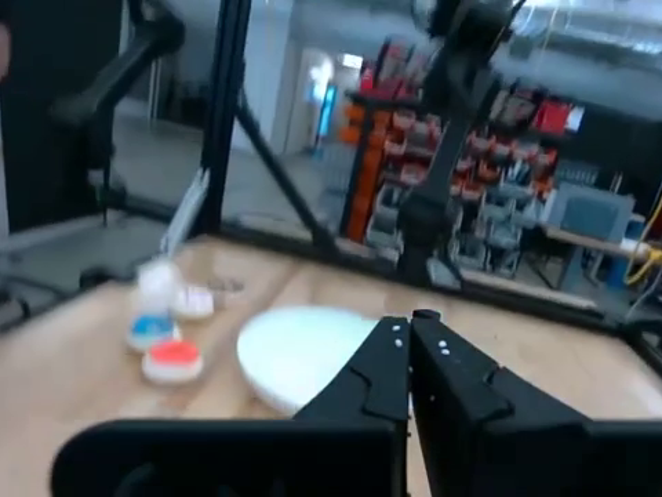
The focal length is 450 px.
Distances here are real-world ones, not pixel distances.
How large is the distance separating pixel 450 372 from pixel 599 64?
4.55 metres

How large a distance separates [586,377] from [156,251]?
612mm

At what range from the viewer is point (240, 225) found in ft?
2.66

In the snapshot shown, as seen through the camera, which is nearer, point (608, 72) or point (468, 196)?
point (468, 196)

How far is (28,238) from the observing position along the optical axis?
2.73 metres

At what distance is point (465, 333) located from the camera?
23.57 inches

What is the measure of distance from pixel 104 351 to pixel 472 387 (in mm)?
423

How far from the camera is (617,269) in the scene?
338.2cm

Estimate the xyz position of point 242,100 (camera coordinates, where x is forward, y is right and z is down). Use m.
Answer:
(0.721, -0.140, -0.236)

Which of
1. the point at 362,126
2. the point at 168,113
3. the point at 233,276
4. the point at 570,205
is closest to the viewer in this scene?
the point at 233,276

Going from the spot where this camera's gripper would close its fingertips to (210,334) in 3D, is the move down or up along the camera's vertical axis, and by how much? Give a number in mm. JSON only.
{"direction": "down", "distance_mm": 71}

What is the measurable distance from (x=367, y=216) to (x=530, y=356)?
1876 millimetres

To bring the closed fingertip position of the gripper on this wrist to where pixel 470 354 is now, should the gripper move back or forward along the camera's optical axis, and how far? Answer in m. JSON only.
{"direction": "back", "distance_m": 0.030}

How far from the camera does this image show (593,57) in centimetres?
366.7

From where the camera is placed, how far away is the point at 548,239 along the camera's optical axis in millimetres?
2197

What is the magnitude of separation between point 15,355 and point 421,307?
0.48 meters

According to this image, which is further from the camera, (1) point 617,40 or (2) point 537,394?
(1) point 617,40

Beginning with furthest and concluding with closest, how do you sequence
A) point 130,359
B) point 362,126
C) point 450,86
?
1. point 362,126
2. point 450,86
3. point 130,359

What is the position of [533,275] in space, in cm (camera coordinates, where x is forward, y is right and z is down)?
(324.4, 152.2, 20.2)

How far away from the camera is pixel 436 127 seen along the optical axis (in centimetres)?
213.4

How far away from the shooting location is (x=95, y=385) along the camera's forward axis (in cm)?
37.0

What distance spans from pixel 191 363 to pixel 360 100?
228.7cm

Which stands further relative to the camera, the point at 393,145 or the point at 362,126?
the point at 362,126

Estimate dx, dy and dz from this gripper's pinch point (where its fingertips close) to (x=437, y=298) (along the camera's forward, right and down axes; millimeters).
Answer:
(599, 154, 62)

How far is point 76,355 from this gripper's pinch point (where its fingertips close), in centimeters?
38.7

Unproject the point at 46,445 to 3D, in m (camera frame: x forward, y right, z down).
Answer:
(0.306, -0.188, 0.130)

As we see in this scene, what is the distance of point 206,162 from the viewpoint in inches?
29.26
